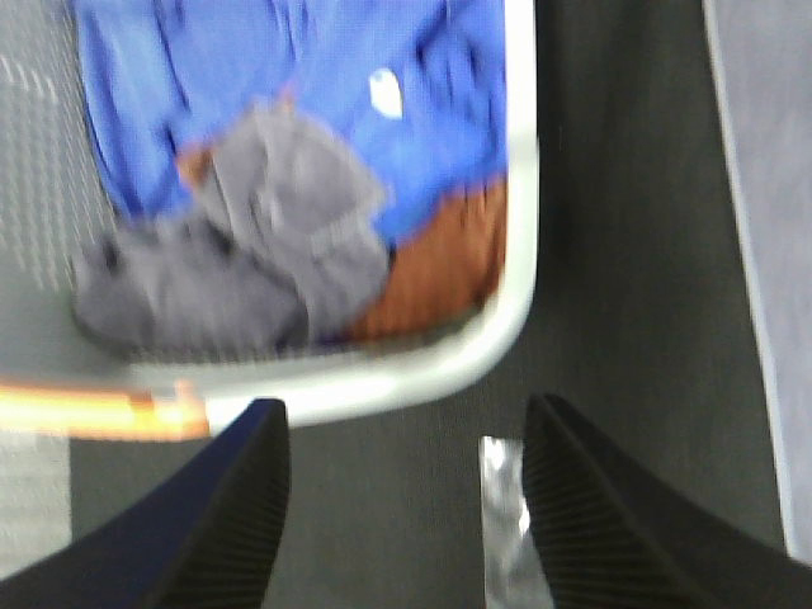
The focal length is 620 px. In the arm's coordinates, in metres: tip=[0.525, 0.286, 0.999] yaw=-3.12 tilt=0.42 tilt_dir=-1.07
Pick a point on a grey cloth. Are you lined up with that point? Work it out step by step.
Grey cloth: pixel (281, 216)
Where the gripper would land: (447, 382)
Error right in the picture ≈ -0.104 m
Error up in the picture ≈ 0.065 m
Picture right, in the arm's axes = (cos(yaw), sin(yaw)) = (cos(-3.12), sin(-3.12)) = (-1.000, -0.022)
Picture up, in the arm's axes = (-sin(yaw), cos(yaw)) = (0.022, -1.000)
Move = error right × picture right + error up × picture up = -0.104 × (-1.000, -0.022) + 0.065 × (0.022, -1.000) = (0.105, -0.063) m
New position = tip + move = (0.525, 0.286) + (0.105, -0.063) = (0.630, 0.223) m
Distance to move = √(0.105² + (-0.063)²) = 0.122 m
Lined up (within 0.02 m)? 0.122 ≥ 0.02, so no
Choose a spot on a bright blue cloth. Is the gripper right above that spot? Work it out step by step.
Bright blue cloth: pixel (319, 76)
Where the gripper would land: (447, 382)
Error right in the picture ≈ -0.085 m
Error up in the picture ≈ 0.139 m
Picture right, in the arm's axes = (cos(yaw), sin(yaw)) = (cos(-3.12), sin(-3.12)) = (-1.000, -0.022)
Picture up, in the arm's axes = (-sin(yaw), cos(yaw)) = (0.022, -1.000)
Move = error right × picture right + error up × picture up = -0.085 × (-1.000, -0.022) + 0.139 × (0.022, -1.000) = (0.088, -0.137) m
New position = tip + move = (0.525, 0.286) + (0.088, -0.137) = (0.613, 0.149) m
Distance to move = √(0.088² + (-0.137)²) = 0.163 m
Lined up (within 0.02 m)? 0.163 ≥ 0.02, so no
